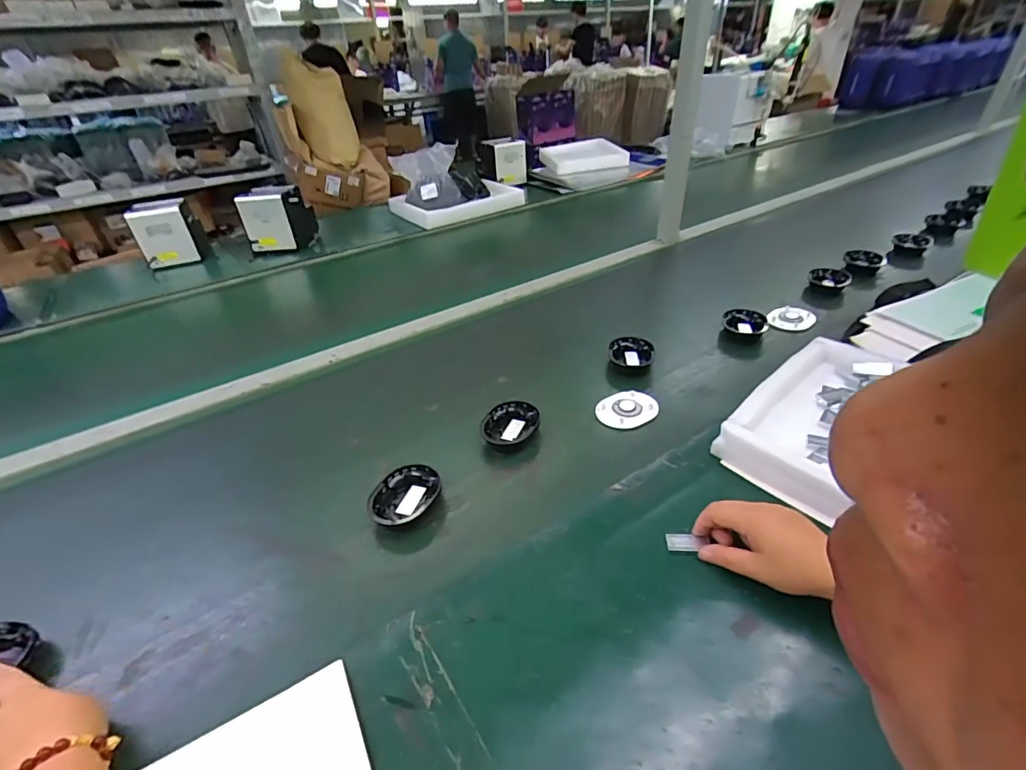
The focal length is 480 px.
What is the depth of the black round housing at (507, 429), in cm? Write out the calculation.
Edges: (481, 425), (539, 425)
Physical size ≈ 7.9 cm
Apparent size = 539 - 481 = 58 px
Depth = focal length · physical size / apparent size = 480 · 7.9 / 58 = 65.4 cm
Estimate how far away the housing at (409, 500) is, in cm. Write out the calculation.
Edges: (432, 467), (376, 524)
Physical size ≈ 9.2 cm
Apparent size = √((432 - 376)² + (524 - 467)²) = 80 px
Depth = focal length · physical size / apparent size = 480 · 9.2 / 80 = 55.2 cm
